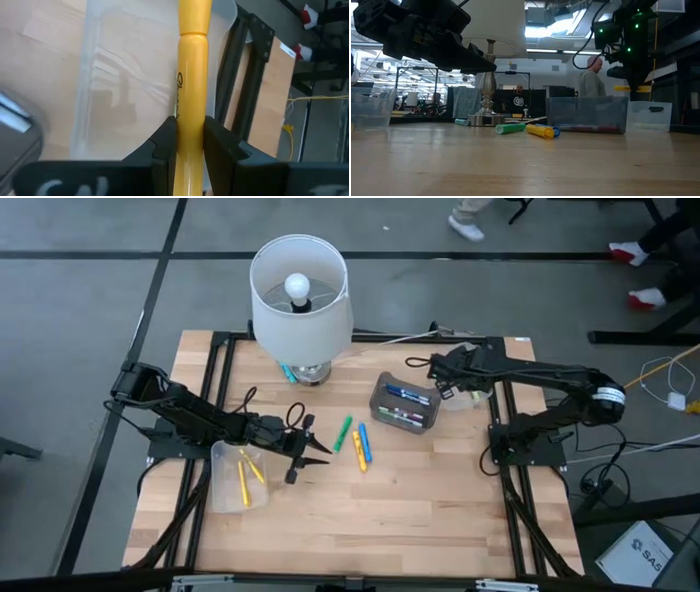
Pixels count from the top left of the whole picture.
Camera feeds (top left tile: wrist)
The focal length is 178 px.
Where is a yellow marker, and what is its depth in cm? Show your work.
Pixel: (191, 81)
Edges: (177, 97), (205, 98)
Size in the image = √((205 − 177)² + (98 − 97)²) = 28 px
Physical size ≈ 1.5 cm
Distance from the camera = focal length × physical size / size in the image = 178 × 1.5 / 28 = 9.5 cm
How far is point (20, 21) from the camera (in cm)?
16.8
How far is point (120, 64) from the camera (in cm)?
21.0
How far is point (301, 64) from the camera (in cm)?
178.9
